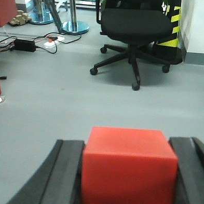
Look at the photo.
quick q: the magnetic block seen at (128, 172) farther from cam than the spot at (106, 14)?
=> No
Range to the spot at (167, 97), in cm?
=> 174.5 cm
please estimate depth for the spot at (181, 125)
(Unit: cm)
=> 153.6 cm
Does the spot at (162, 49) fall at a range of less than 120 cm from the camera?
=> No
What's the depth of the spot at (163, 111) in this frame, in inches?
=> 64.2 in
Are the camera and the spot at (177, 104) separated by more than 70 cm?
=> Yes
